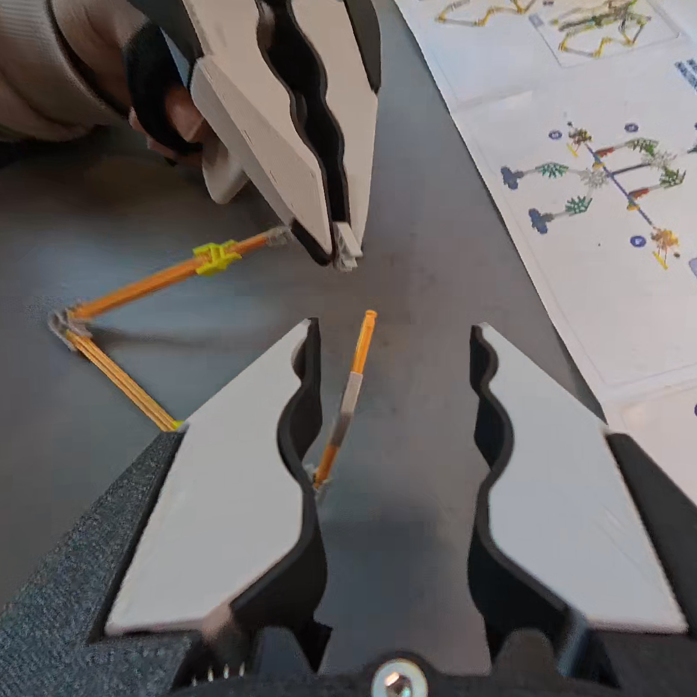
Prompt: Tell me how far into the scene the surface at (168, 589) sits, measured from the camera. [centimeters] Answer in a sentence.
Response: Seen from the camera, the surface at (168, 589) lies at a depth of 6.7 cm.

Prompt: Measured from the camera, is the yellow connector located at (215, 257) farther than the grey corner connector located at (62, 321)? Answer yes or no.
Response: No

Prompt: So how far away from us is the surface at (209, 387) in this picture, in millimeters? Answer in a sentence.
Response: The z-distance from the camera to the surface at (209, 387) is 219 mm.

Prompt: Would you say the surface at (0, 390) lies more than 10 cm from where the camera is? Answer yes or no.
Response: Yes

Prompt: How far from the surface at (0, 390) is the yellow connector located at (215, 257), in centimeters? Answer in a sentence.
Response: The distance separating the yellow connector located at (215, 257) and the surface at (0, 390) is roughly 12.1 cm.

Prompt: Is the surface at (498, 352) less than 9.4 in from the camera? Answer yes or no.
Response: Yes

